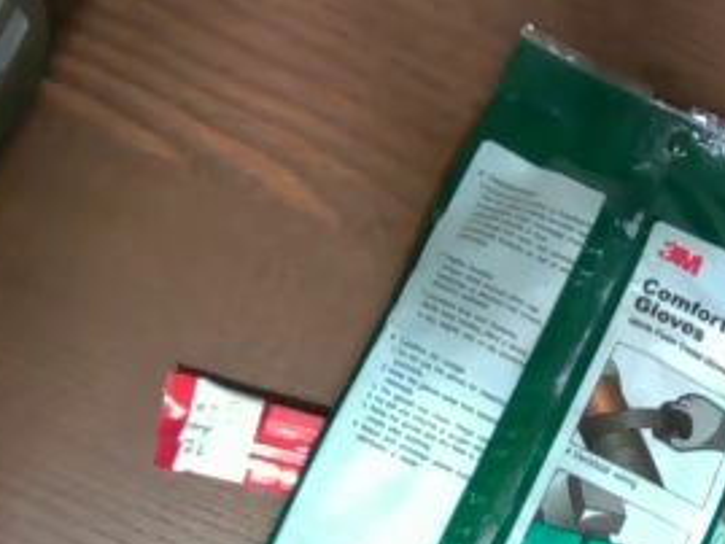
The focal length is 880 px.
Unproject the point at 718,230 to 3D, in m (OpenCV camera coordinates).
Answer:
(0.126, -0.015, 0.297)

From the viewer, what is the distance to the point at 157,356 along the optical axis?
0.321 m

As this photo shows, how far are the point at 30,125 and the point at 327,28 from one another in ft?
0.369

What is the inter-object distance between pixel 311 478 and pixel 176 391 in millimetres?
58

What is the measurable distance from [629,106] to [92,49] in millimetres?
197

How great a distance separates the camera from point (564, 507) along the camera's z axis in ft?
0.922

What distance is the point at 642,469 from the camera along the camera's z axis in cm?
28.0

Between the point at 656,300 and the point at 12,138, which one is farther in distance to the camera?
the point at 12,138

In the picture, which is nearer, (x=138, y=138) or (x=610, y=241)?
(x=610, y=241)

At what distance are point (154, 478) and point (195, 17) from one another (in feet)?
0.554

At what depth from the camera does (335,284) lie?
1.061 feet

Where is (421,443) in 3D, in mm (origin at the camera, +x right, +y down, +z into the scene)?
(21, 58, 293)

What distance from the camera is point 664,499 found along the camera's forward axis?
0.277 m

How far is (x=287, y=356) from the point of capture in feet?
1.048

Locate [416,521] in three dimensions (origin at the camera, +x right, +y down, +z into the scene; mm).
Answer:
(18, 83, 288)

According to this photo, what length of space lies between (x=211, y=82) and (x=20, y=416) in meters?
0.137

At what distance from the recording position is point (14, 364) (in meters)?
0.321

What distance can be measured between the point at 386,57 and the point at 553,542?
0.187 m

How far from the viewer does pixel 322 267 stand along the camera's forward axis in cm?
32.5

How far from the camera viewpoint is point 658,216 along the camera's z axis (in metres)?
0.300

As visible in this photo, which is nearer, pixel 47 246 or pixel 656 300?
pixel 656 300
